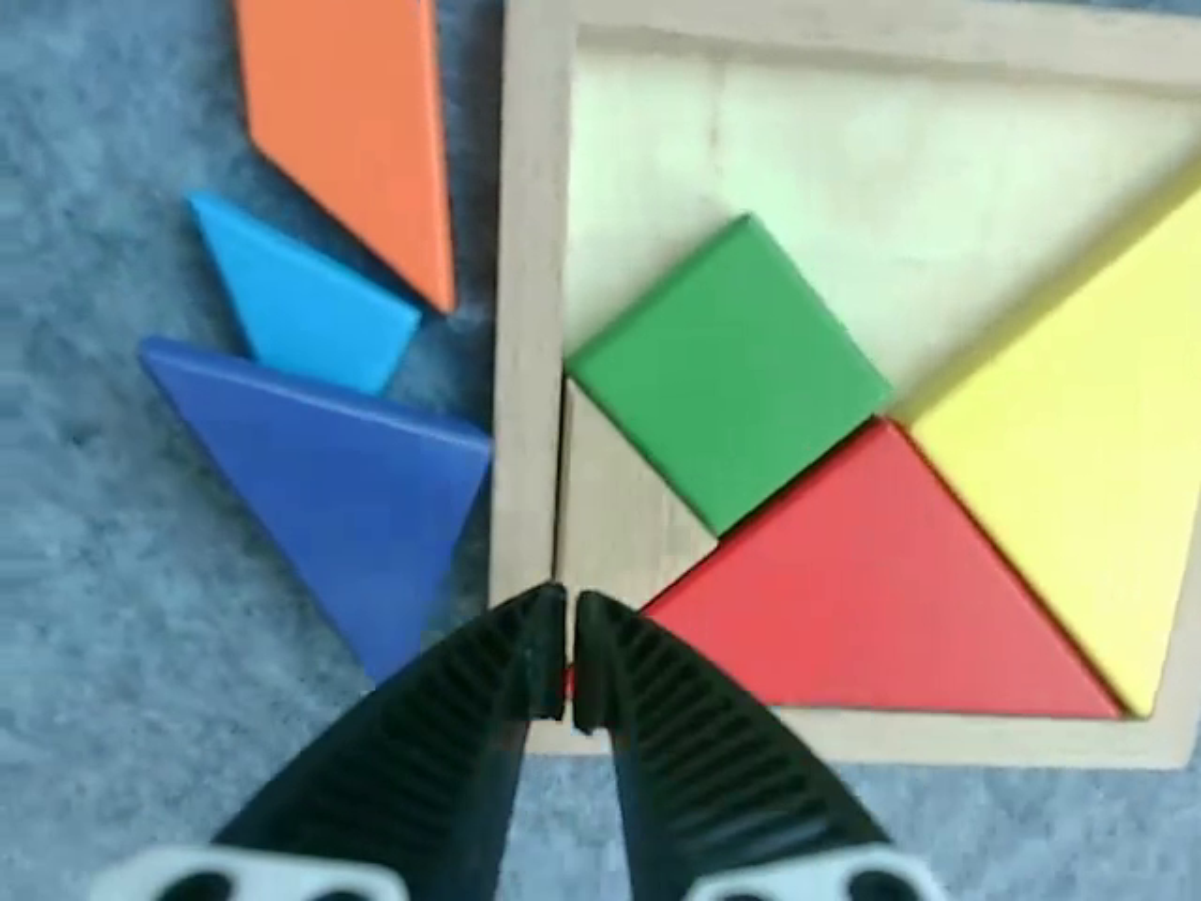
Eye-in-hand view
Question: What depth does the camera see the dark-blue triangle at (331, 477) at in m?
Answer: 0.118

Question: Let's figure out how wide the green square is. (Unit: m)
Answer: 0.034

Question: What's the as-the-crow-flies distance from the large yellow triangle at (1072, 451) to the green square at (727, 366) in m?
Answer: 0.055

Question: Tell me the distance between the camera and the square wooden tray. (Unit: m)
Answer: 0.121

